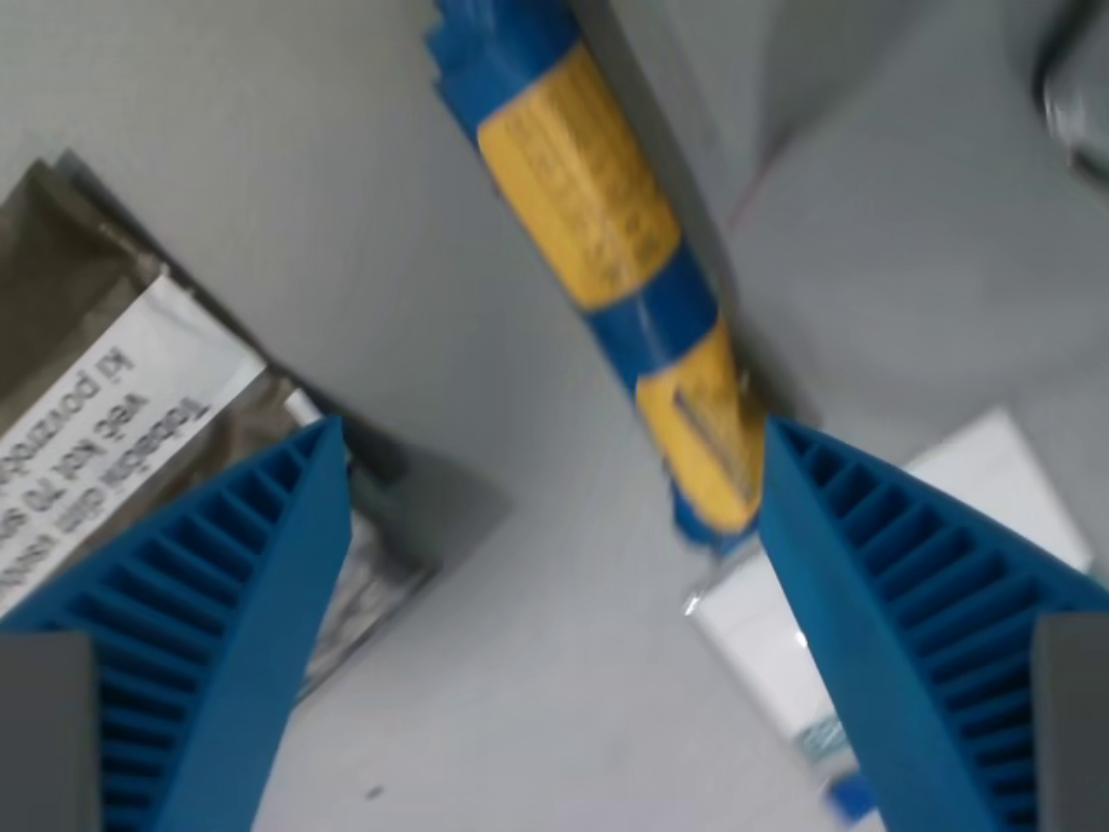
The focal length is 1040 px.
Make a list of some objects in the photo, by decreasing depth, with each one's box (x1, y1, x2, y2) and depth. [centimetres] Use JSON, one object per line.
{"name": "brown plastic packet", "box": [0, 163, 426, 686], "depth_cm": 27.6}
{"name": "blue and yellow tube", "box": [426, 0, 764, 555], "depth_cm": 22.9}

